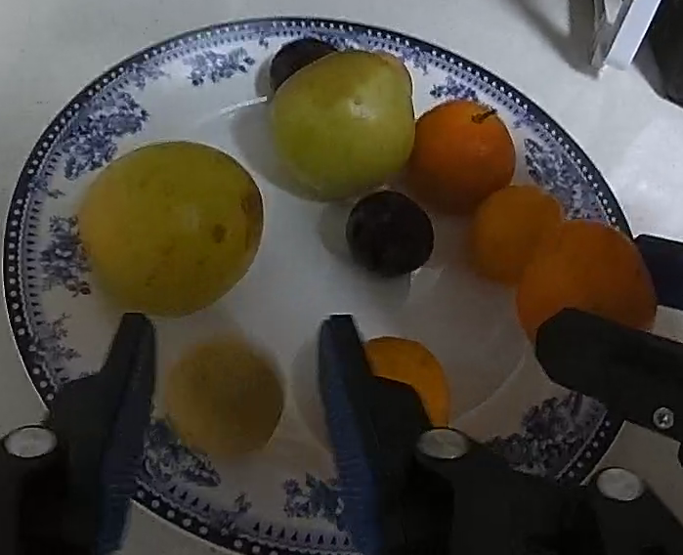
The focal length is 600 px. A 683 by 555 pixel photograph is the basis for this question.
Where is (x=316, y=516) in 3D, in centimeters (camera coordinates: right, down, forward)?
(-0.4, 5.9, 14.0)

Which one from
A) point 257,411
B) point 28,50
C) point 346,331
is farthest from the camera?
point 28,50

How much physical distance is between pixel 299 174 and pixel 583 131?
155mm

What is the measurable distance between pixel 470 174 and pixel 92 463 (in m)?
0.155

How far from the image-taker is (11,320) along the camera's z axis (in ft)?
0.478

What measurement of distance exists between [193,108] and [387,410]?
16.0cm

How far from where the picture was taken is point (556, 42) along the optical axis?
30.9cm

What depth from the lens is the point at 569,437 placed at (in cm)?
16.4

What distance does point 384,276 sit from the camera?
0.189 meters

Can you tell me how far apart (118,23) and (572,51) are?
9.68 inches

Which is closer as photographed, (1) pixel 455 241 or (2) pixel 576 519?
(2) pixel 576 519

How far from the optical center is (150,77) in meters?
0.211

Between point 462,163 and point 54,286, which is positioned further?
point 462,163

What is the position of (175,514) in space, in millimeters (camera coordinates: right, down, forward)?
(-37, 57, 131)

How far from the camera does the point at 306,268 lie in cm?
19.0

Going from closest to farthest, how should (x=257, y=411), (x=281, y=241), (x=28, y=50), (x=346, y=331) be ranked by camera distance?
(x=346, y=331) < (x=257, y=411) < (x=281, y=241) < (x=28, y=50)

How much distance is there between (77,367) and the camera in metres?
0.146

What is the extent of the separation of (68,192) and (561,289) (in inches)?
5.87

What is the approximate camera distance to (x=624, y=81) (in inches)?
11.95

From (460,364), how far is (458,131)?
0.249 feet

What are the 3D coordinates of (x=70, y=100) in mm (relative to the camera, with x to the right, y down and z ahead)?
(-107, -69, 214)

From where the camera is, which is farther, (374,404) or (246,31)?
(246,31)

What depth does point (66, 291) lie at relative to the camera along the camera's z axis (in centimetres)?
15.8
